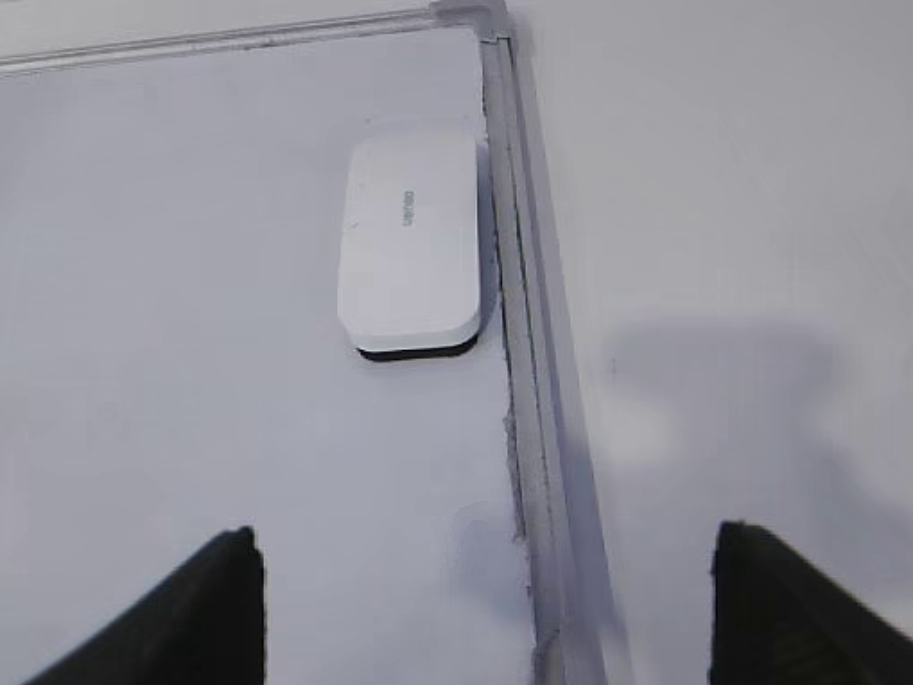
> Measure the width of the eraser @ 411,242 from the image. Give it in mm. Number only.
64
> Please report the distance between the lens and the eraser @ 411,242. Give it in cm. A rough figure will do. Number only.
40
